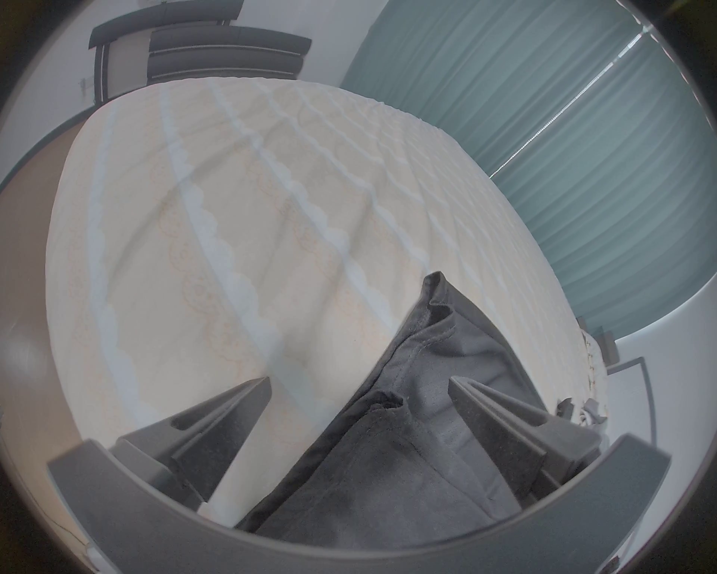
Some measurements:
Q1. Identify whichever of the point at (279, 295) and the point at (313, 197) lies farther from the camera. Answer in a sentence.
A1. Of the two, the point at (279, 295) and the point at (313, 197), the farther is the point at (313, 197).

Q2. What's the range from the camera to the point at (373, 278)? Round it. Answer in a sentence.
A2. In camera coordinates, the point at (373, 278) has a depth of 15cm.

Q3. For the point at (302, 359) and the point at (453, 229), whose distance to the camera is larger? Answer in a sentence.
A3. Of the point at (302, 359) and the point at (453, 229), the one sitting further away is the point at (453, 229).

